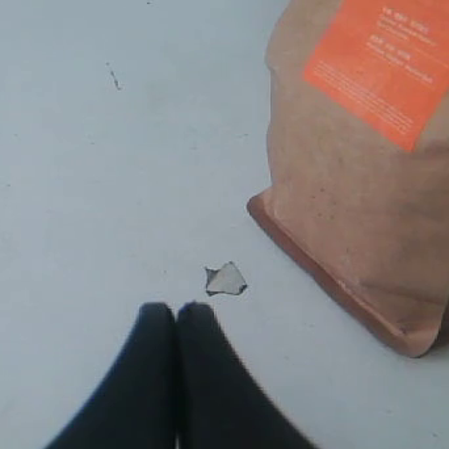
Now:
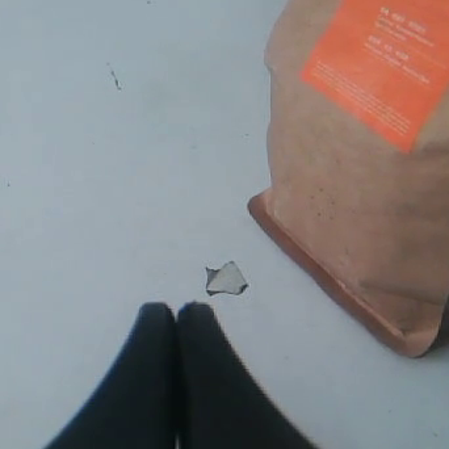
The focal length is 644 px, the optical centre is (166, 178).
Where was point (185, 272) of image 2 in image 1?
[185, 272]
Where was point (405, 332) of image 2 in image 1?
[405, 332]
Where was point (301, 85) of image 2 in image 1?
[302, 85]
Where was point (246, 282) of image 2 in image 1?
[245, 283]
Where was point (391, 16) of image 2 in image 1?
[394, 15]
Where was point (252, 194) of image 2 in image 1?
[252, 194]
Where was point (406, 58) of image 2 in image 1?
[408, 57]
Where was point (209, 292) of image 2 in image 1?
[208, 292]
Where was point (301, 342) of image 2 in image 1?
[302, 342]
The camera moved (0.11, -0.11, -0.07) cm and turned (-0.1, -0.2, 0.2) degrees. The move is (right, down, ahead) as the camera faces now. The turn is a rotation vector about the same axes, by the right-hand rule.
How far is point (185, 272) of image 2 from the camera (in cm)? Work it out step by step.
Match in image 1: (185, 272)
Lens distortion: small
Corrected for the turn = (185, 272) rotated by (0.1, 0.2, -0.2) degrees = (188, 271)
Shift in x = 188 − 185 = 3 px, too small to triangulate
Depth by eye ≈ 33.2 cm
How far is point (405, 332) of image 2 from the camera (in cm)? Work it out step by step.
Match in image 1: (405, 332)
Lens distortion: small
Corrected for the turn = (405, 332) rotated by (0.1, 0.2, -0.2) degrees = (408, 330)
Shift in x = 408 − 405 = 3 px, too small to triangulate
Depth by eye ≈ 28.6 cm
